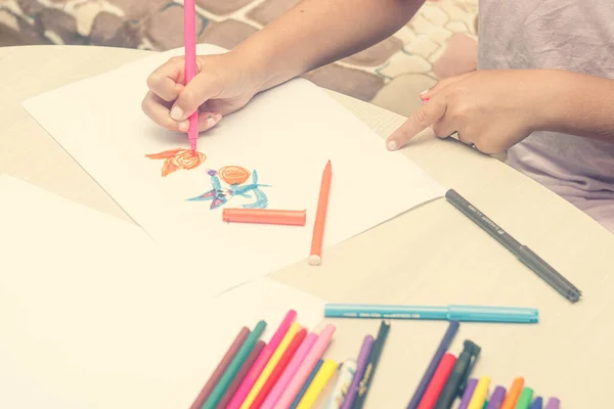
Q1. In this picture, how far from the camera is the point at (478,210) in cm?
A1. ~79.0 cm.

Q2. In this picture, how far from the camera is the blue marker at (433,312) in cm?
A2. ~71.1 cm.

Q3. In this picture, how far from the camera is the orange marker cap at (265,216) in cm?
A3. ~77.5 cm.

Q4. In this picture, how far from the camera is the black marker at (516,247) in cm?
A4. ~75.6 cm.

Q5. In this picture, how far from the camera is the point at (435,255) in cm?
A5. ~75.7 cm.

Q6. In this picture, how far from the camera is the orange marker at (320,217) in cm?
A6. ~77.5 cm.

